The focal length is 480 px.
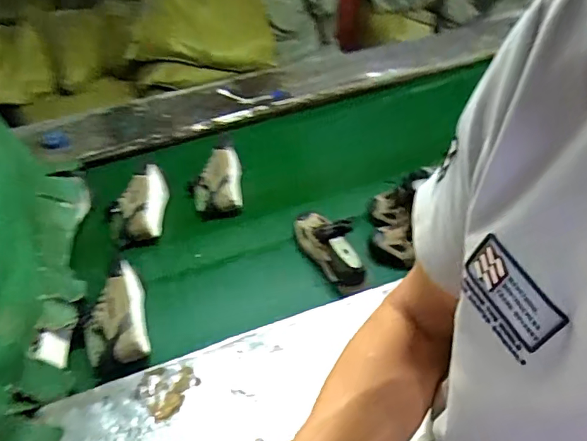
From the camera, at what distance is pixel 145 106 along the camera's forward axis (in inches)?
60.15

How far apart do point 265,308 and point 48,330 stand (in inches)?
17.52

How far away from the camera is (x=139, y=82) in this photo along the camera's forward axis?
6.975ft

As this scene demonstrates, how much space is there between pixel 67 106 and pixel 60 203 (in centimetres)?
120.2

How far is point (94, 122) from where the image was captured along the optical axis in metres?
1.484

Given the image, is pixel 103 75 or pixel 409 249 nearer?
pixel 409 249

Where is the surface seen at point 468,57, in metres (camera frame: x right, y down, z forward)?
(0.603, -0.560, 1.647)

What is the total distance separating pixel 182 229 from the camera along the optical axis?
124.5 cm

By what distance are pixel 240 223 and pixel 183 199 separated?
0.186 m

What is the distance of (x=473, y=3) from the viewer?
203.6cm

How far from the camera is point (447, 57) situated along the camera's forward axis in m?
1.635

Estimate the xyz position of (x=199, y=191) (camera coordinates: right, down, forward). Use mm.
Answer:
(-247, -76, 1262)

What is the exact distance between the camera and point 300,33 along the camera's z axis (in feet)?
7.639

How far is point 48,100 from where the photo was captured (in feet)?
7.007

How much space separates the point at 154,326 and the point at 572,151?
91.1 cm

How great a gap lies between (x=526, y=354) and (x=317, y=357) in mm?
705

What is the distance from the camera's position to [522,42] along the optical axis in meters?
0.258

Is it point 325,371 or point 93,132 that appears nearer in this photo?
point 325,371

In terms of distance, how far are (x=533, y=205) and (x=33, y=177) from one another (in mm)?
1249

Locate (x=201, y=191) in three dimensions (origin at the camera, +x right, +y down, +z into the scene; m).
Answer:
(-0.243, -0.078, 1.263)

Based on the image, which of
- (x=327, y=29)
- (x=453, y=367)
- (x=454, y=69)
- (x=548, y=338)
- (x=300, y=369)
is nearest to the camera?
(x=548, y=338)

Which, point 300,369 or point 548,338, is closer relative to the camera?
point 548,338

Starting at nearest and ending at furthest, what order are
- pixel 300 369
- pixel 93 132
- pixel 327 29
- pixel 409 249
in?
pixel 300 369
pixel 409 249
pixel 93 132
pixel 327 29
